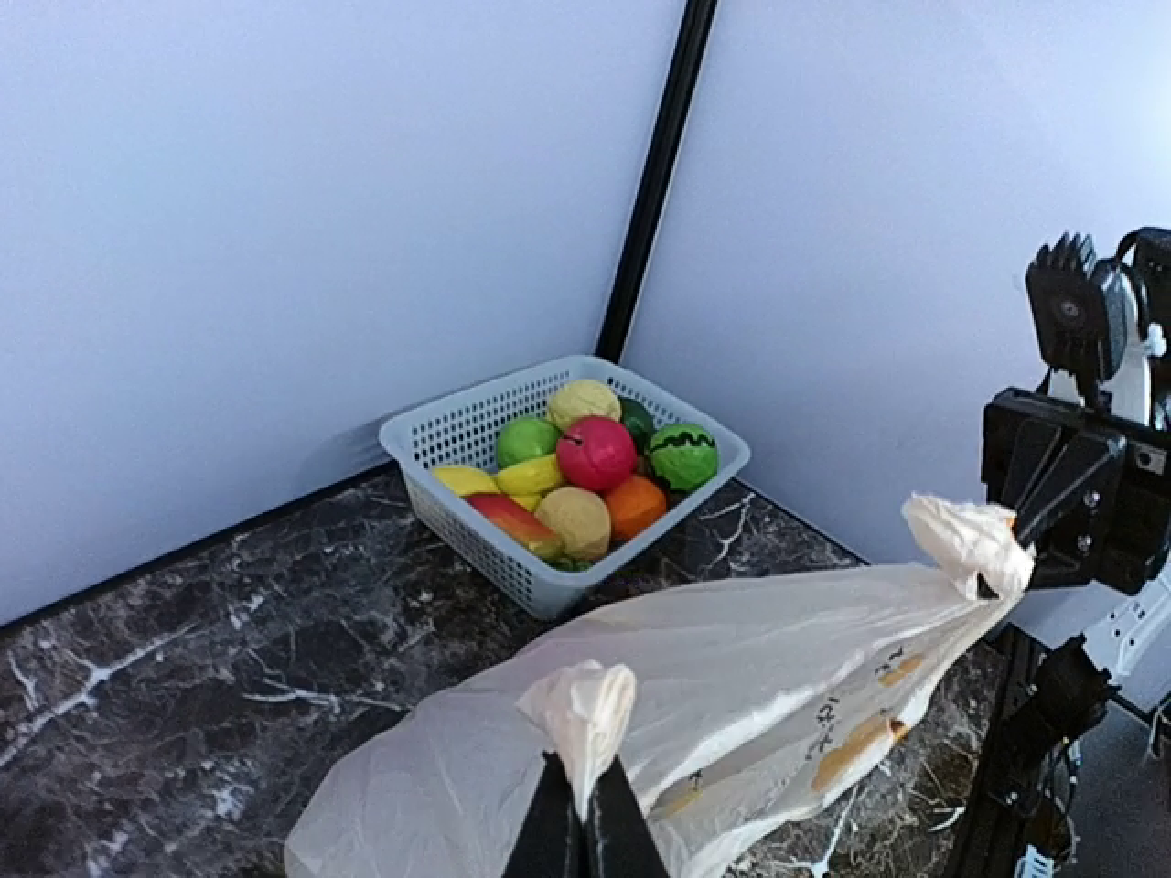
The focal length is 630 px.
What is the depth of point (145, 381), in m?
0.445
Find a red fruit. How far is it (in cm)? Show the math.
Pixel: (595, 449)
Edge pixels: (561, 471), (630, 436)
Apparent size = sqrt((630 - 561)^2 + (471 - 436)^2) = 77 px
Real size ≈ 7.6 cm
Distance = focal length * real size / apparent size = 630 * 7.6 / 77 = 62.2 cm
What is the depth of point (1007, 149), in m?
0.533
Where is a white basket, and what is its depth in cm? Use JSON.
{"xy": [452, 428], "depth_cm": 66.0}
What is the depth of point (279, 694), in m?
0.436
